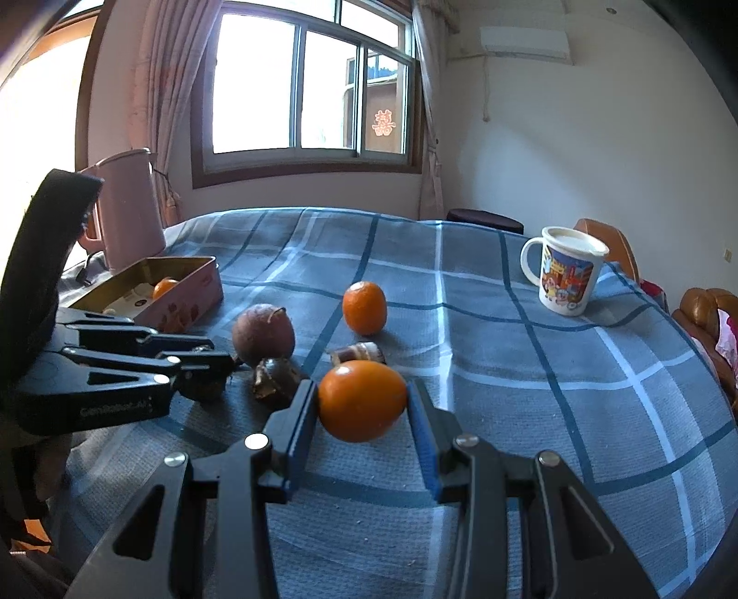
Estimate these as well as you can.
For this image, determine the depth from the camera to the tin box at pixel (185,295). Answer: about 24.2cm
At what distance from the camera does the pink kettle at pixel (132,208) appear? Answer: about 35.8cm
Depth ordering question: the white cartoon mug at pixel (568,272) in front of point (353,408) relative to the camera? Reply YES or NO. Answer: NO
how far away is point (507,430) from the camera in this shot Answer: about 15.9cm
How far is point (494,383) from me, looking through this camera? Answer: about 20.0cm
